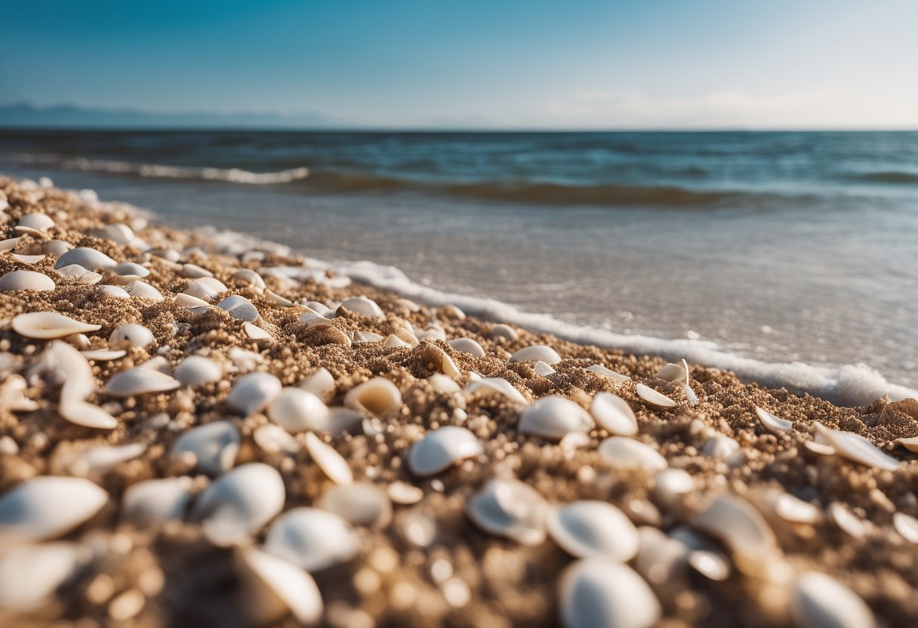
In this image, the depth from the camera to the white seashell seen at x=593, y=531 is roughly 20.7 centimetres.
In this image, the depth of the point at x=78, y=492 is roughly 20.8 centimetres.
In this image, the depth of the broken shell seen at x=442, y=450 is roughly 24.8 centimetres.
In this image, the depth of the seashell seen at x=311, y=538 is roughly 20.2 centimetres.
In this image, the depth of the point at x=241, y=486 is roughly 21.8 centimetres.
